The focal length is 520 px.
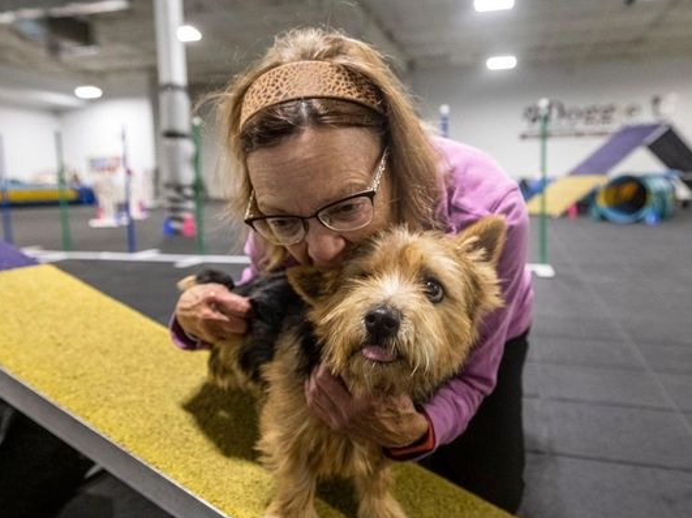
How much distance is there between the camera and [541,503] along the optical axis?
5.69ft

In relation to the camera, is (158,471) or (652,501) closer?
(158,471)

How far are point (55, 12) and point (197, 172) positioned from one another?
758 centimetres

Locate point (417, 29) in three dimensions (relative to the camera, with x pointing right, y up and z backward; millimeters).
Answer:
(1422, 4603, -10483)

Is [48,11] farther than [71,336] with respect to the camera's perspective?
Yes

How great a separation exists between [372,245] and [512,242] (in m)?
0.47

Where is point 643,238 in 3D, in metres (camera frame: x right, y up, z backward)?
(4.59, 0.31, -8.22)

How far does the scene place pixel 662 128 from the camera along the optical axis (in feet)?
37.5

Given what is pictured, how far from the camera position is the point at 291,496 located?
1.20 meters

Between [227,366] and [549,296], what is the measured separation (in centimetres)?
374

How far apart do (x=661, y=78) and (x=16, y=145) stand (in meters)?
23.8

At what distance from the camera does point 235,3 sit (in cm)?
1069

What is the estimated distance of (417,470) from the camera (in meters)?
1.62

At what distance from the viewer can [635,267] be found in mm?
5903

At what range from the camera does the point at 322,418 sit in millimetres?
1105

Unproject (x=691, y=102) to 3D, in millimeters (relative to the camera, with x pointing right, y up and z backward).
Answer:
(10576, 4818, -16322)

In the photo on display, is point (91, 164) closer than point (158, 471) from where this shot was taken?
No

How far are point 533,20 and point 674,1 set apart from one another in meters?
3.18

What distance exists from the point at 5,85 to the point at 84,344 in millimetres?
21346

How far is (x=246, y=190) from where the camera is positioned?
1.26 meters

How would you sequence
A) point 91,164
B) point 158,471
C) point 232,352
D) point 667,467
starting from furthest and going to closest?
point 91,164 > point 667,467 > point 232,352 > point 158,471

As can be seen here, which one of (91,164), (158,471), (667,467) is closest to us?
(158,471)

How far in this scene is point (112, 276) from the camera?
5.30 meters
